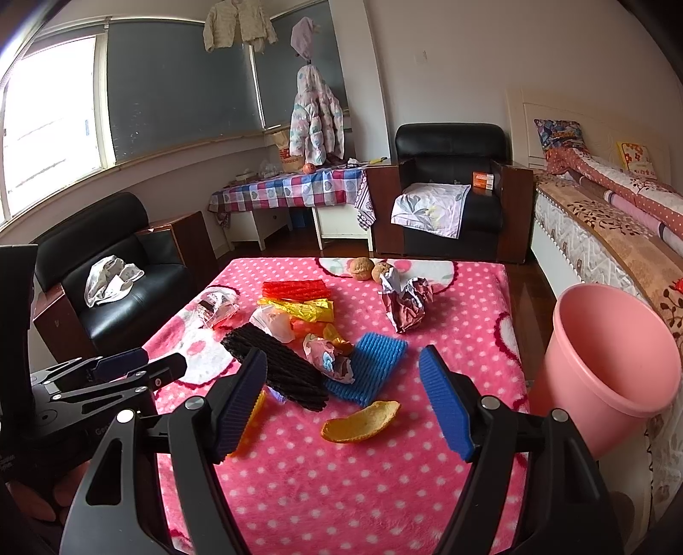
What's the range from the camera to the spot at (326, 147) in metres? Use a full sentence.
The distance between the camera and the spot at (326, 147) comes out to 1.67 m.

does the camera sit more than 0.3 m from the spot at (415, 482)
Return a boolean.
False

Where along the depth axis is the spot at (561, 339), counting from the camera in metres? Use a full sentence.
The depth at the spot at (561, 339) is 0.20 m.

What depth does the camera see the spot at (375, 216) at in metres? Use a full sentence.
The estimated depth of the spot at (375, 216) from the camera is 1.47 m.

Tell me how far it is between the spot at (375, 216) and the spot at (561, 339). Give it in metres. Use a full sentence.
The Euclidean distance from the spot at (375, 216) to the spot at (561, 339) measures 1.34 m.

Work out which of the spot at (514, 308) and the spot at (177, 164) is closer to the camera. Use a full sentence.
Between the spot at (514, 308) and the spot at (177, 164), the one more in the foreground is the spot at (514, 308).

Please compute the straight-line distance between the spot at (326, 147) and the spot at (177, 164). Give it in metres. Use a full sentence.
As the crow flies, the spot at (326, 147) to the spot at (177, 164) is 1.11 m.

Need depth of the spot at (521, 272) from the camera. Give it in metres. Use a full sentence.
From the viewpoint of this photo, the spot at (521, 272) is 1.21 m away.

